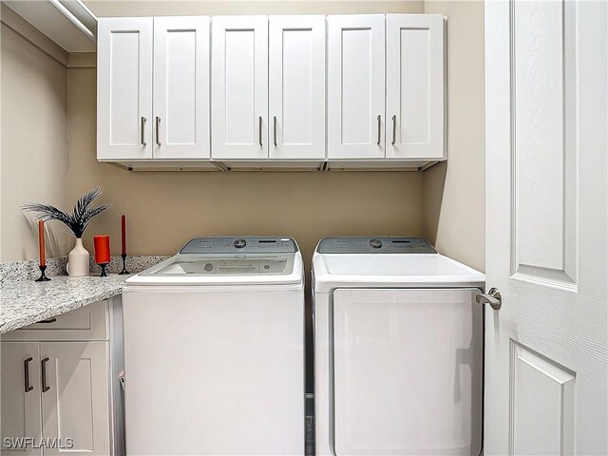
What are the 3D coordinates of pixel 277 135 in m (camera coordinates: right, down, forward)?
(-0.13, -0.46, 1.96)

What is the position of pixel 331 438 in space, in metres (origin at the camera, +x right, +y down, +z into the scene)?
(0.10, 0.79, 1.46)

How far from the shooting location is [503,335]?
3.83ft

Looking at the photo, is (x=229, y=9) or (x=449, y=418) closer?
(x=449, y=418)

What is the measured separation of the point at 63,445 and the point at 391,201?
2.02m

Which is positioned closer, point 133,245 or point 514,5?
point 514,5

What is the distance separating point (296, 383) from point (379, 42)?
1.63 meters

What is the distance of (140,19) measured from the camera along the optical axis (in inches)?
76.7

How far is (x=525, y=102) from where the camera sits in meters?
1.05

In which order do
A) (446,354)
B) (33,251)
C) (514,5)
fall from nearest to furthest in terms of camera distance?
(514,5) < (446,354) < (33,251)

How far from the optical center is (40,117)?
2088 mm

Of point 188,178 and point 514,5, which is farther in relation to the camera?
point 188,178

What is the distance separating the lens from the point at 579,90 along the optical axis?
0.85m

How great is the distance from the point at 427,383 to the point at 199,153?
1452 millimetres

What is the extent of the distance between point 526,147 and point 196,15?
2.08 meters

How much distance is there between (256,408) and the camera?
1.52m

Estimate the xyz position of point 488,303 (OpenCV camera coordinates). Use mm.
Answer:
(575, 235, 1218)

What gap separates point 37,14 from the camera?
6.16 feet

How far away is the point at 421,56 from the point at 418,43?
67 mm

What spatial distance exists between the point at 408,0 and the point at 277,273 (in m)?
1.81

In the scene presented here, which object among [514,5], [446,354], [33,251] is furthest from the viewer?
[33,251]

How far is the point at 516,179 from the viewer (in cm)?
110

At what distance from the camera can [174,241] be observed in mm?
2369
